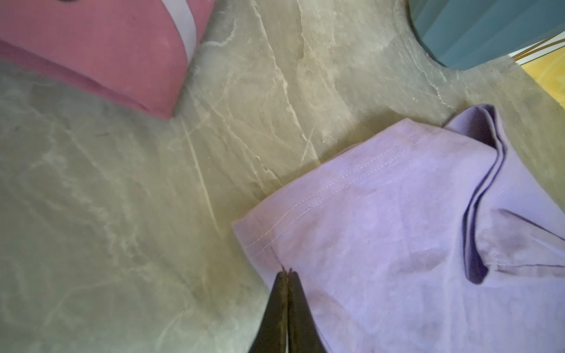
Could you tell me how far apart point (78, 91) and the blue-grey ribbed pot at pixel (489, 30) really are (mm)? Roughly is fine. ~288 millimetres
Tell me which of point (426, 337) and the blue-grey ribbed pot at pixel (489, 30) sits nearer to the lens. point (426, 337)
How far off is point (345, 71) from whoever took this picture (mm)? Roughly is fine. ~164 millimetres
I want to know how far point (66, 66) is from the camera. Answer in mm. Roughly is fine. ~79 millimetres
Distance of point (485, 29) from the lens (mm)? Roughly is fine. ~160 millimetres
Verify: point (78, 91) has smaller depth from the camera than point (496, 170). yes
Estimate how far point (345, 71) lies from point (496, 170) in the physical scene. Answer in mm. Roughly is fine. ~144 millimetres
